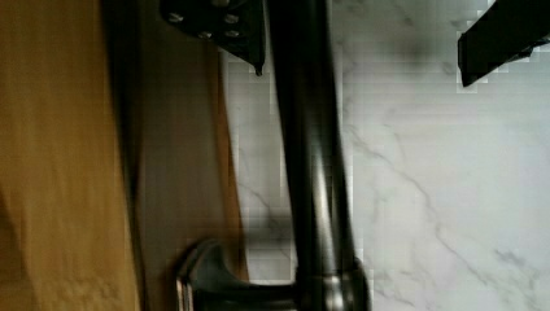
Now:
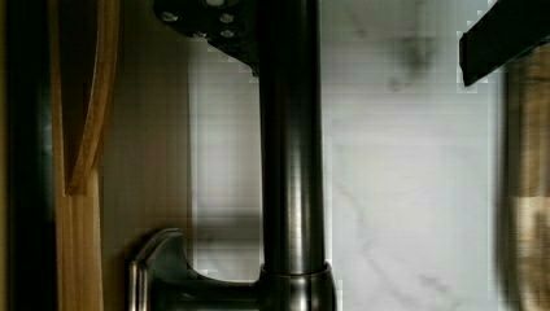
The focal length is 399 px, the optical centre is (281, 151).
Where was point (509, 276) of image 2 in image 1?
out of view
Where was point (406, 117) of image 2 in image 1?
[462, 97]
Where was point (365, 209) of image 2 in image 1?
[431, 193]
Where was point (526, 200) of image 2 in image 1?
out of view
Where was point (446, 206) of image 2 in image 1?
[513, 180]
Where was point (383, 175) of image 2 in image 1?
[445, 158]
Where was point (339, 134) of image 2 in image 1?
[396, 123]
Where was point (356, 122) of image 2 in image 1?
[411, 109]
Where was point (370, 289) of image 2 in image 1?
[445, 269]
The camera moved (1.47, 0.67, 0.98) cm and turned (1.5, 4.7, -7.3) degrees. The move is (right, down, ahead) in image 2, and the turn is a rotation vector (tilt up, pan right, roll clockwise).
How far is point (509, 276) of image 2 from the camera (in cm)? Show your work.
Same point in image 1: out of view, so can't triangulate
Depth by eye ≈ 20.7 cm
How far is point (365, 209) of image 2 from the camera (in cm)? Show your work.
Same point in image 1: (431, 193)
Lens distortion: small
Without the rotation = (431, 193) rotated by (-1.5, -4.7, 7.3) degrees = (388, 219)
Disparity in x = 388 − 365 = 23 px
Pixels from centre = 388 − 281 = 107 px
Depth = (focal length × move right − pixels from centre × move ahead) ÷ disparity = (399 × 1.47 − 107 × 0.98) ÷ 23 = (586.53 − 104.86) ÷ 23 = 481.67 ÷ 23 = 20.9 cm
